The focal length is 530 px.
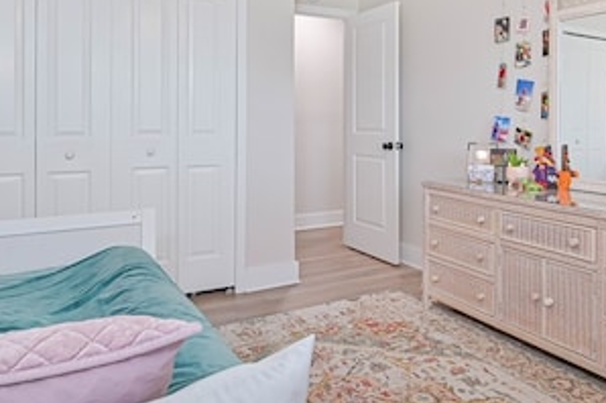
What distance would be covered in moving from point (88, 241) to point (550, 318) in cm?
212

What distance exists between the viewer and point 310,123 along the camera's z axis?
601 cm

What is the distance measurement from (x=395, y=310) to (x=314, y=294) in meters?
0.64

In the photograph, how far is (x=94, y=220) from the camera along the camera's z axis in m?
2.53

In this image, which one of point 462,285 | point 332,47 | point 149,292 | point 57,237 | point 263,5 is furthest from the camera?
point 332,47

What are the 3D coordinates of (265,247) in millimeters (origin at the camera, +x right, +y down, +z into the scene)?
(-239, 295, 3846)

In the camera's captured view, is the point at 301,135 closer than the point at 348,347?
No

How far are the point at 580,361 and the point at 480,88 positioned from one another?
1.79 metres

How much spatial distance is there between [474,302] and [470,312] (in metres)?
0.07

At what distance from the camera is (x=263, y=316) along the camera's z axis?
10.7 ft

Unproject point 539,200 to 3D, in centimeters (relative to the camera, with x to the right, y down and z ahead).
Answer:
(115, -1, 250)

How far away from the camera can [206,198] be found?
3626mm

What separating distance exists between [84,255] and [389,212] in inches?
94.4

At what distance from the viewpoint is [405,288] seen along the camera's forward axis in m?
3.64

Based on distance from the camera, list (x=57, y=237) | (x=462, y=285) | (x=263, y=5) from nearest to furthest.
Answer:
(x=57, y=237) → (x=462, y=285) → (x=263, y=5)

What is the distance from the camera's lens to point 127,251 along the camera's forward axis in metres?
2.24

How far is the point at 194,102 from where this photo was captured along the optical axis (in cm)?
349

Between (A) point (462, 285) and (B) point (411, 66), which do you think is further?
(B) point (411, 66)

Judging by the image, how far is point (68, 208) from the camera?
325cm

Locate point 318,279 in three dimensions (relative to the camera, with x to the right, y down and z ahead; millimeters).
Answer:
(133, 537, 3947)

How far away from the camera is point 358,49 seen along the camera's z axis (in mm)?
4407

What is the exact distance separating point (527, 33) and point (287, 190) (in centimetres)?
193

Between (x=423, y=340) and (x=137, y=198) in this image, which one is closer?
(x=423, y=340)
